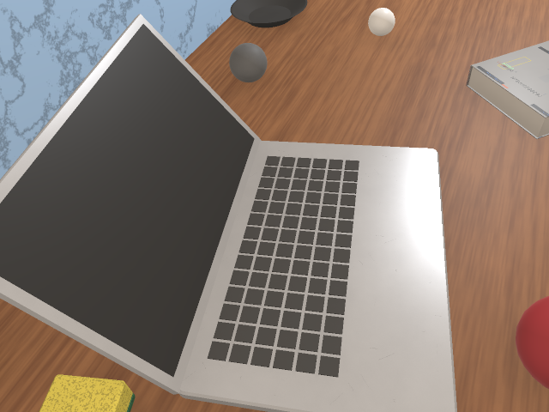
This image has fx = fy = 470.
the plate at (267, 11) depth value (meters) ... 0.87
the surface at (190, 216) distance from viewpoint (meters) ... 0.46
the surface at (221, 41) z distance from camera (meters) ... 0.81
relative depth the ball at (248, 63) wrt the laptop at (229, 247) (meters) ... 0.19
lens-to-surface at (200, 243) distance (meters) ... 0.45
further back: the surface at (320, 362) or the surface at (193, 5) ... surface at (193, 5)
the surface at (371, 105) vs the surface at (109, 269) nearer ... surface at (109, 269)
